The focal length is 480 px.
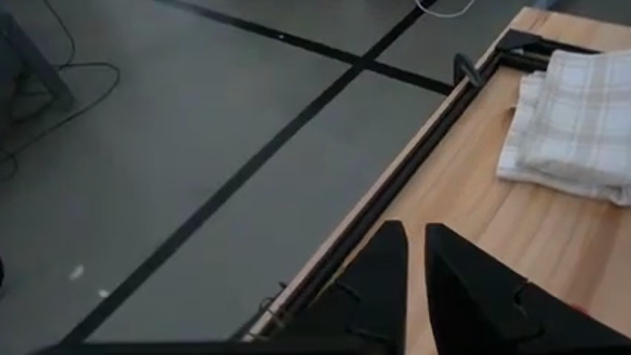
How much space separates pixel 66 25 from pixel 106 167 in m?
1.654

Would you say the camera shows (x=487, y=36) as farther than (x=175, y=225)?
Yes

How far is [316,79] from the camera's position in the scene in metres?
2.418

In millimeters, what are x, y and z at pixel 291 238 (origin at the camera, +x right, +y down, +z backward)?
(-82, 223, -1799)

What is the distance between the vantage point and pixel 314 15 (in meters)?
2.842

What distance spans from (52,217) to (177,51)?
1.197 m

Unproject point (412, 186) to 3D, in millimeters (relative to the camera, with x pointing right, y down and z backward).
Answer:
(140, 13, -686)

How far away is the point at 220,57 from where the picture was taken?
2.756m

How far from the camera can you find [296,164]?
205.3cm

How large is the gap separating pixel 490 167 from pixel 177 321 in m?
1.335

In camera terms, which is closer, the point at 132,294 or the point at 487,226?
the point at 487,226

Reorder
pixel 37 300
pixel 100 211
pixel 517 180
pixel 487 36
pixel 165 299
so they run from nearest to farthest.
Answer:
1. pixel 517 180
2. pixel 165 299
3. pixel 37 300
4. pixel 100 211
5. pixel 487 36

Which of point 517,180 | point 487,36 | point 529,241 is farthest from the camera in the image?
point 487,36

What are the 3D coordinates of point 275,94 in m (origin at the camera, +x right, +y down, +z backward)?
(-0.192, -0.413, -2.410)

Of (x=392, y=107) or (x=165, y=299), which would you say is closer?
(x=165, y=299)

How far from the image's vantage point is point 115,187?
2.228m

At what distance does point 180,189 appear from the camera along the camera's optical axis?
6.956 feet

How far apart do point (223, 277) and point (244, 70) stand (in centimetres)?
125.9

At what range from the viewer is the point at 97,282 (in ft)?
6.219

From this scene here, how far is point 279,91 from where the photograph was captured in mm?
2422

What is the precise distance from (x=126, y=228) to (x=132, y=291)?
0.323m

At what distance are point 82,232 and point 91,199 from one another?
0.178 m

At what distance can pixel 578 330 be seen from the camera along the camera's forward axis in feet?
0.187
